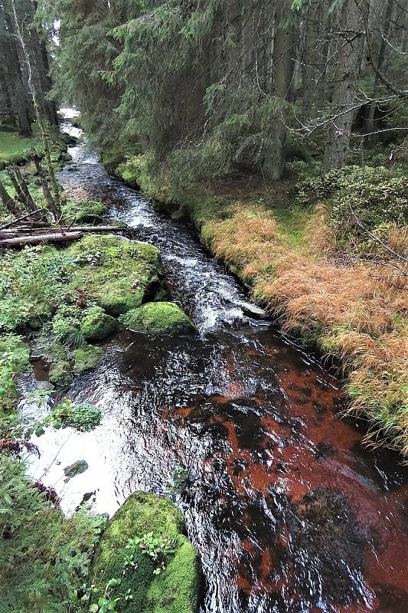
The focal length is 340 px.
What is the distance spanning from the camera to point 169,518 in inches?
134

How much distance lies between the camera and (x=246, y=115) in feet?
29.2

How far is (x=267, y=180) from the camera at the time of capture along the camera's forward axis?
1130 centimetres

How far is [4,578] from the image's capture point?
2.17 m

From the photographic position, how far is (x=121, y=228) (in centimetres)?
1080

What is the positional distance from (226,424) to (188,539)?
1.57 m

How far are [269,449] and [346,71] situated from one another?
9.34m

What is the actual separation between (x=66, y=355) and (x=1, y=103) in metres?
30.1

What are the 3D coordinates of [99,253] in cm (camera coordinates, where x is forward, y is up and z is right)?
(843, 133, -262)

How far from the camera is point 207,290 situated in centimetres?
812

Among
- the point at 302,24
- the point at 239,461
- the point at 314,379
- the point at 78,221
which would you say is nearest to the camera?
the point at 239,461

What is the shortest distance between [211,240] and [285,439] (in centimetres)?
630

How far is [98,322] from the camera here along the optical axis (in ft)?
21.1

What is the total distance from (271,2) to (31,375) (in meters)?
10.5

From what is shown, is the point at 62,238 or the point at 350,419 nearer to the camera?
the point at 350,419

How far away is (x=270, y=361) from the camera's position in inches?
236

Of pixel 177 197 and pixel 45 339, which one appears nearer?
pixel 45 339

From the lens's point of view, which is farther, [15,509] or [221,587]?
[221,587]

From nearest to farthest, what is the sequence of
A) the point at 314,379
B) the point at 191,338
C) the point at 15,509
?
1. the point at 15,509
2. the point at 314,379
3. the point at 191,338

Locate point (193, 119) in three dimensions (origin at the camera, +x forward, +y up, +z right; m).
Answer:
(11.09, 6.13, -0.35)

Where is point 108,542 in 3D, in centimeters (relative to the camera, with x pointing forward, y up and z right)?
(315, -221, -89)

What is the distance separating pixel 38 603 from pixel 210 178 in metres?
11.8

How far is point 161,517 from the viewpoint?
3393 mm
